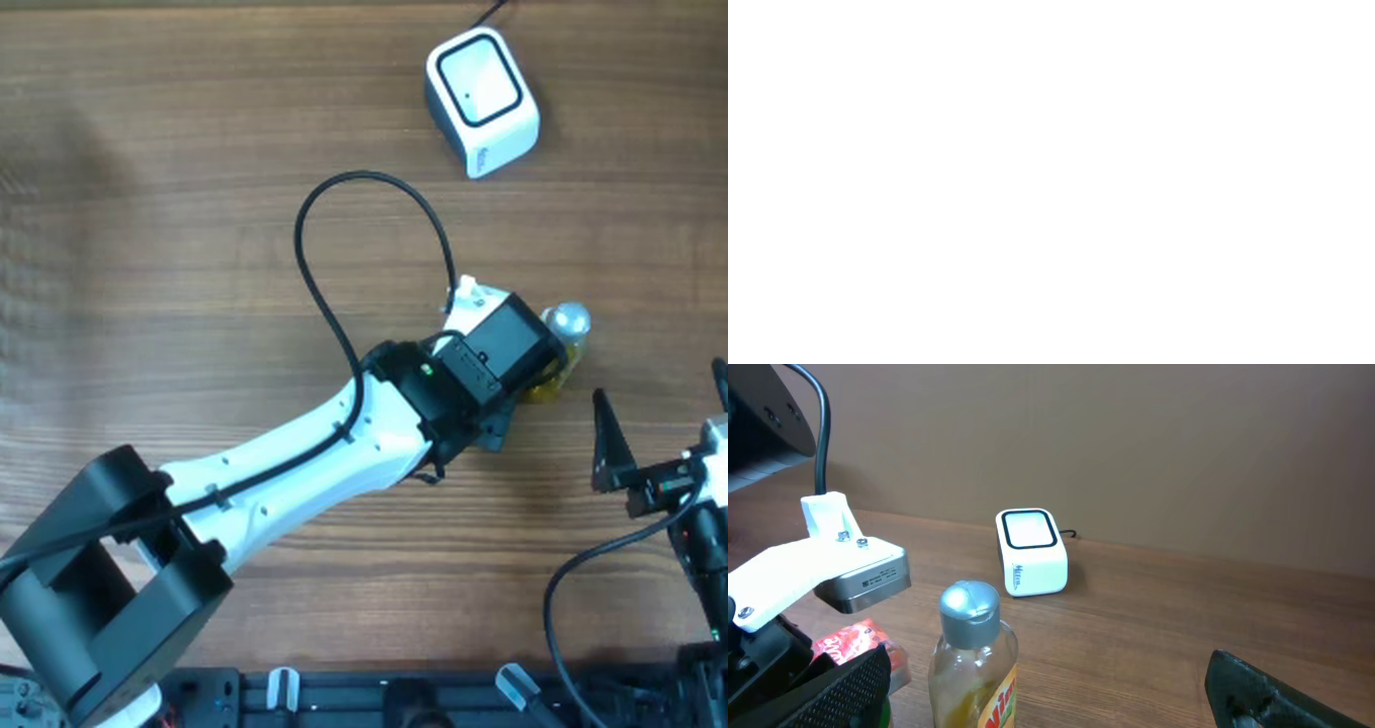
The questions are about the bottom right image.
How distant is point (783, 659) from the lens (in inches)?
5.17

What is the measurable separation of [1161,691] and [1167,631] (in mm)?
98

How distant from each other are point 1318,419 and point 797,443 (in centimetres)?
61.8

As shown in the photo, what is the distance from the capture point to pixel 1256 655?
37.2cm

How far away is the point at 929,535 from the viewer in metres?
0.635

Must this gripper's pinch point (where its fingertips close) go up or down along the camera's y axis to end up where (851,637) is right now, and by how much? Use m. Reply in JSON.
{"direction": "down", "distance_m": 0.025}

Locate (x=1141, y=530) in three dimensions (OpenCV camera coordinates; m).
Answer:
(0.173, -0.028, 0.612)

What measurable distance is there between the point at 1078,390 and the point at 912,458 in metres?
0.359

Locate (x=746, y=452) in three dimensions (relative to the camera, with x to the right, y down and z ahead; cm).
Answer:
(-9.7, -3.0, 10.4)

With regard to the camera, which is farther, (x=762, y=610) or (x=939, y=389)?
(x=939, y=389)

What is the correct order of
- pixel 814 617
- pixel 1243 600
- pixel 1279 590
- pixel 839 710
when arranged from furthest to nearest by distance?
pixel 1279 590 → pixel 1243 600 → pixel 814 617 → pixel 839 710

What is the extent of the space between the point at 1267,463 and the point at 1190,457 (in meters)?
0.115

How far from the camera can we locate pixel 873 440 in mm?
669

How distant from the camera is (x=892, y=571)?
0.598ft

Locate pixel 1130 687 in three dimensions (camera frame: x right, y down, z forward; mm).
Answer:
(81, 141, 324)

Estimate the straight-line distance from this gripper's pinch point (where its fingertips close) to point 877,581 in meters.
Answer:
0.124

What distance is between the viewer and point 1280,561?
573 mm

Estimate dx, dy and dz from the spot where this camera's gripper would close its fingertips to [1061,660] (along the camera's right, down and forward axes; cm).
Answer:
(1.4, 9.0, 25.8)

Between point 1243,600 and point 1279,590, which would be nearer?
point 1243,600

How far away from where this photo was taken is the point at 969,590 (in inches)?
6.70

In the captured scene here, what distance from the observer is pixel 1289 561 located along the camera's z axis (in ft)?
1.869

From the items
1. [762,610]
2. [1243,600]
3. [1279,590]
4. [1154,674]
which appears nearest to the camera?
[762,610]

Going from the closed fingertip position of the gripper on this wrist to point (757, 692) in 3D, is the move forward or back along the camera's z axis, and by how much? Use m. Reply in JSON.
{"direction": "forward", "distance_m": 0.030}

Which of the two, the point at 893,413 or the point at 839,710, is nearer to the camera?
the point at 839,710

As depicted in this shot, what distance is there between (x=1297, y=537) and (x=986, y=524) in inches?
22.46

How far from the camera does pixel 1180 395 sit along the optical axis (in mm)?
502

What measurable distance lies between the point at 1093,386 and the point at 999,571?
33.5cm
